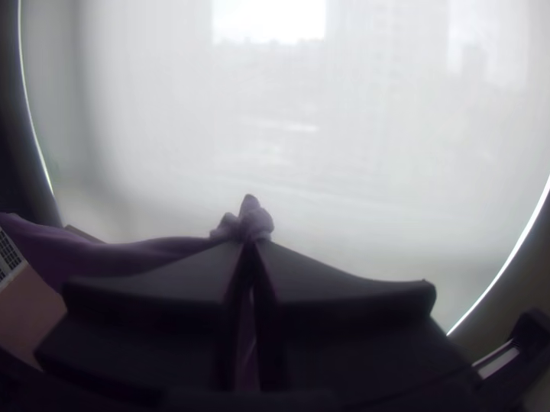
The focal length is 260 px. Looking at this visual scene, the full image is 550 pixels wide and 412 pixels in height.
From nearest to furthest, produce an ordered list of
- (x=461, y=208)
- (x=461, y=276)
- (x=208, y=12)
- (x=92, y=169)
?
(x=208, y=12) < (x=461, y=208) < (x=461, y=276) < (x=92, y=169)

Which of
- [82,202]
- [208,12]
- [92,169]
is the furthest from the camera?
[82,202]

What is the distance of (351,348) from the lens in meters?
0.038

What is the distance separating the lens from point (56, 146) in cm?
76.1

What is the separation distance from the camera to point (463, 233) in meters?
0.554

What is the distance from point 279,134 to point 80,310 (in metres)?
0.535

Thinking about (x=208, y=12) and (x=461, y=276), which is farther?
(x=461, y=276)

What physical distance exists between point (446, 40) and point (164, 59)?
2.008 feet

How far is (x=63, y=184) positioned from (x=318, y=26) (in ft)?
3.732

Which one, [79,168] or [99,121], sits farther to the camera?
[79,168]

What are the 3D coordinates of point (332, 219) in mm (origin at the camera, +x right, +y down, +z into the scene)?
(139, 34, 624)

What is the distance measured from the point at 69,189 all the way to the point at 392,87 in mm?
1206

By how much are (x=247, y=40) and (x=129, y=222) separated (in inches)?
28.84

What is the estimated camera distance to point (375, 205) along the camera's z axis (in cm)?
57.7

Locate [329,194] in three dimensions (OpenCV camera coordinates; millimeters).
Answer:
(124, -25, 589)

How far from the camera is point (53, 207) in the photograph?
3.317 ft

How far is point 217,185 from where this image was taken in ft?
2.136

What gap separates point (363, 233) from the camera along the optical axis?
0.625m

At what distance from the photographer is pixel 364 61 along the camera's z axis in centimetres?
41.7

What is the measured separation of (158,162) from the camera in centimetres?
66.0

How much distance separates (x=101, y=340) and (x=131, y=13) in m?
0.713

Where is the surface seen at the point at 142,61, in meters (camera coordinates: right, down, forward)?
(-0.321, -0.349, 0.510)

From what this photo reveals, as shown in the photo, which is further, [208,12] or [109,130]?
[109,130]
